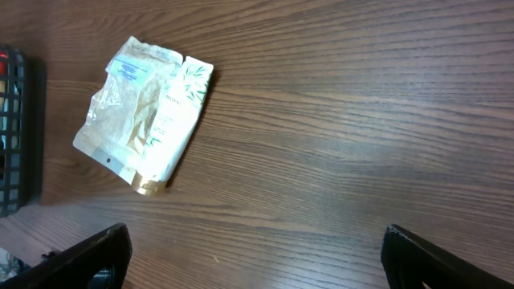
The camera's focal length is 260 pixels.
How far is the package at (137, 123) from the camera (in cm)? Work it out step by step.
Physical size ≈ 22.1 cm
Edge pixels: (114, 171), (172, 51)
Apparent size = √((172 − 114)² + (171 − 51)²) = 133 px
Depth = focal length × physical size / apparent size = 260 × 22.1 / 133 = 43.2 cm
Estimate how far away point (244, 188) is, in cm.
36.1
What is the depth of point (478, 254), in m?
0.251
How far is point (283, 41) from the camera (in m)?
0.338
